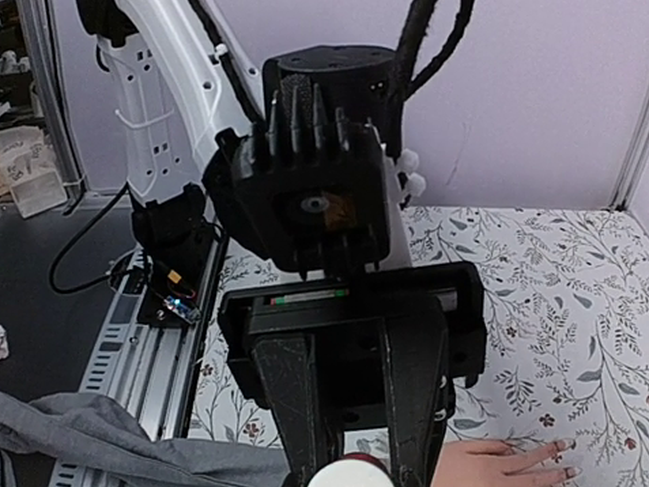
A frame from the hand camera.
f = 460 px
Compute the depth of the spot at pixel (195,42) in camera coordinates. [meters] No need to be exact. 0.29
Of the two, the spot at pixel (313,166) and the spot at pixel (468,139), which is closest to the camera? spot at pixel (313,166)
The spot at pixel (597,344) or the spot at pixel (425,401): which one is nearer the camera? spot at pixel (425,401)
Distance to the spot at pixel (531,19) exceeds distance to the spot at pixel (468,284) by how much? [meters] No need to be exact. 0.43
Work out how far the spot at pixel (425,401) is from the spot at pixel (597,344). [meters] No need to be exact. 0.50
